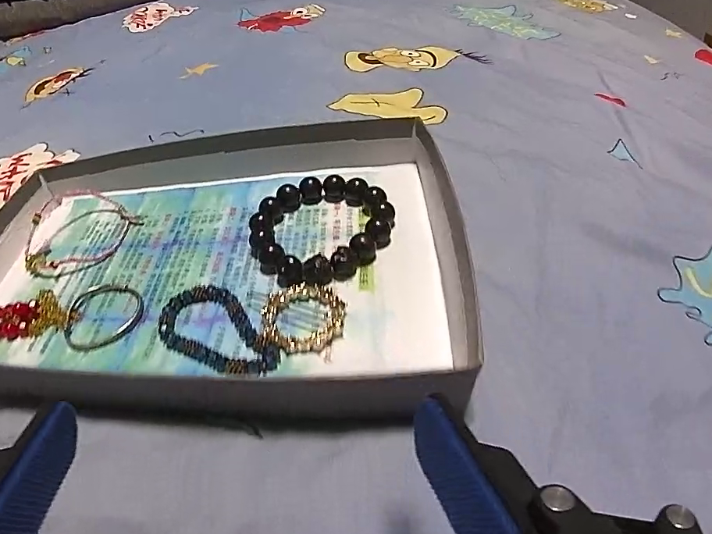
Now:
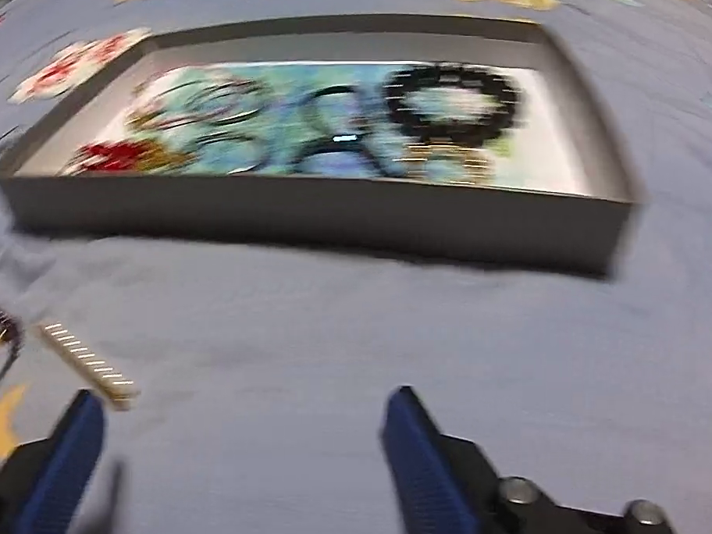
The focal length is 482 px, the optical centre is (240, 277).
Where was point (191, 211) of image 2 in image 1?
[70, 395]
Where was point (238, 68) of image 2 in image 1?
[124, 196]
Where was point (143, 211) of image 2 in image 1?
[32, 393]
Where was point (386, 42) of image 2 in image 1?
[263, 157]
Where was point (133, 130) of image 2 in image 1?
[30, 274]
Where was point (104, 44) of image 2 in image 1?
[8, 164]
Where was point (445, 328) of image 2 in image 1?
[287, 502]
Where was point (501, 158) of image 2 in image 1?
[364, 292]
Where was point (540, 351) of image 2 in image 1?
[376, 518]
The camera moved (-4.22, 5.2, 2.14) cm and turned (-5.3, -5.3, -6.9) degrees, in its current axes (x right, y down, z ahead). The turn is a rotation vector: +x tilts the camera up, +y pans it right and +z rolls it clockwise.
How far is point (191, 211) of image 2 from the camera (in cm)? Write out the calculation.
Match in image 1: (70, 395)
Lens distortion: too large to triangulate
Estimated depth: about 19.0 cm
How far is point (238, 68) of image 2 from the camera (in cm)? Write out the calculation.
Match in image 1: (124, 196)
Lens distortion: too large to triangulate
Estimated depth: about 32.6 cm
